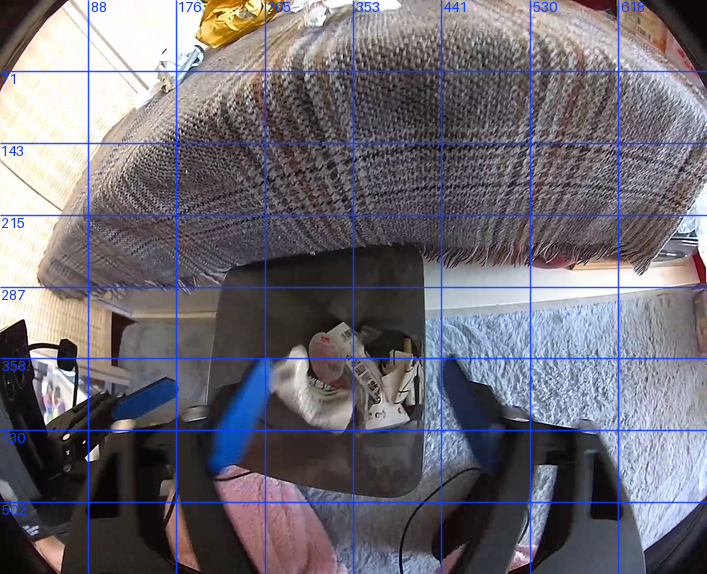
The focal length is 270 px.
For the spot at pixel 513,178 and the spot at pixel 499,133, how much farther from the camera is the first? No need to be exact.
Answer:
22mm
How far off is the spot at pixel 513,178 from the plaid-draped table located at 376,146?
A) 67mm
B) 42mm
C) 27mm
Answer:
A)
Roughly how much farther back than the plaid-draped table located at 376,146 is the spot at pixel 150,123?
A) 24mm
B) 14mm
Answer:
A)
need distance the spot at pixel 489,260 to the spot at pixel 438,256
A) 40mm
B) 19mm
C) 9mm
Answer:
A)
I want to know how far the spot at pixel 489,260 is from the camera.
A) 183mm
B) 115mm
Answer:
A)
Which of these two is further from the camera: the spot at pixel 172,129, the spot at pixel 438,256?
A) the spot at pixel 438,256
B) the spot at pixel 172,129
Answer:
A)
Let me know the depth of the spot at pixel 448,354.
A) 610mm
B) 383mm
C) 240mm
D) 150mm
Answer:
B)
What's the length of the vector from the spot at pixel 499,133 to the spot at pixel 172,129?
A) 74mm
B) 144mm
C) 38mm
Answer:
B)
